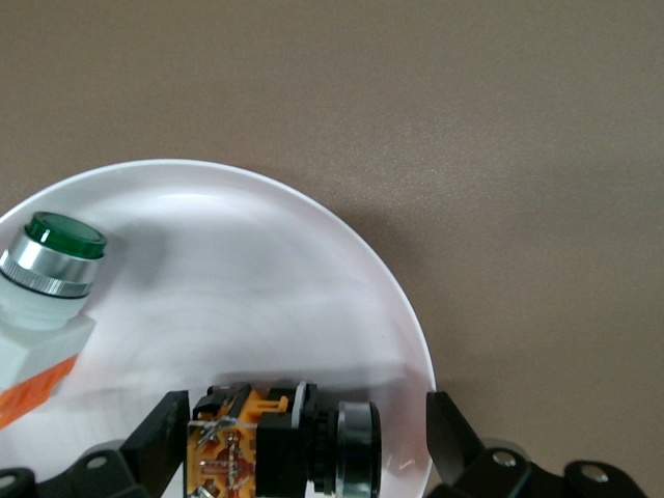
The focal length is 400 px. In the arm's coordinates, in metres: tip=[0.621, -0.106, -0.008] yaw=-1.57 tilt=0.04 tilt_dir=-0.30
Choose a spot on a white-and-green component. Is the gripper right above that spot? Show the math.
White-and-green component: at (46, 280)
Where the gripper would land: (307, 396)
Gap right in the image: about -0.080 m
Gap up in the image: about 0.054 m
Image right, in the arm's axes = (cos(yaw), sin(yaw)) = (cos(-1.57), sin(-1.57)) = (0.001, -1.000)
Image up, in the arm's axes = (-sin(yaw), cos(yaw)) = (1.000, 0.001)
Move = gap right * image right + gap up * image up = -0.080 * (0.001, -1.000) + 0.054 * (1.000, 0.001) = (0.054, 0.080) m
Goal = tip + move = (0.621, -0.106) + (0.054, 0.080) = (0.675, -0.026) m
Length of the move = sqrt(0.054^2 + 0.080^2) = 0.097 m
Lined up (within 0.02 m)? 0.097 >= 0.02, so no
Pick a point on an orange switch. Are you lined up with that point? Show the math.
Orange switch: at (279, 451)
Where the gripper would land: (307, 396)
Gap right in the image: about -0.008 m
Gap up in the image: about -0.005 m
Image right, in the arm's axes = (cos(yaw), sin(yaw)) = (cos(-1.57), sin(-1.57)) = (0.001, -1.000)
Image up, in the arm's axes = (-sin(yaw), cos(yaw)) = (1.000, 0.001)
Move = gap right * image right + gap up * image up = -0.008 * (0.001, -1.000) + (-0.005) * (1.000, 0.001) = (-0.005, 0.008) m
Goal = tip + move = (0.621, -0.106) + (-0.005, 0.008) = (0.616, -0.098) m
Length of the move = sqrt((-0.005)^2 + 0.008^2) = 0.009 m
Lined up (within 0.02 m)? 0.009 < 0.02, so yes
